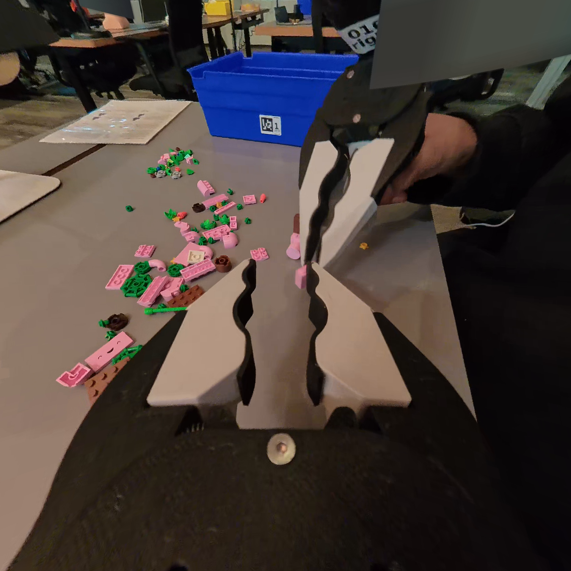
[INFO] the spot at pixel <506, 289> depth from viewpoint: 0.194 metres
[INFO] the spot at pixel <209, 393> or the spot at pixel <64, 451> in front: the spot at pixel <209, 393>
[INFO] farther object (the spot at pixel <543, 246> | the spot at pixel <246, 394>): the spot at pixel <543, 246>
[INFO] depth of the spot at pixel <445, 226>: 0.331 metres
[INFO] estimated depth of the spot at pixel <328, 61>: 0.491 metres
[INFO] straight-line distance the spot at pixel <506, 289> to the spot at pixel <246, 394>: 0.228 metres
[INFO] the spot at pixel <328, 61> to the spot at pixel <445, 226> straight line: 0.431 metres
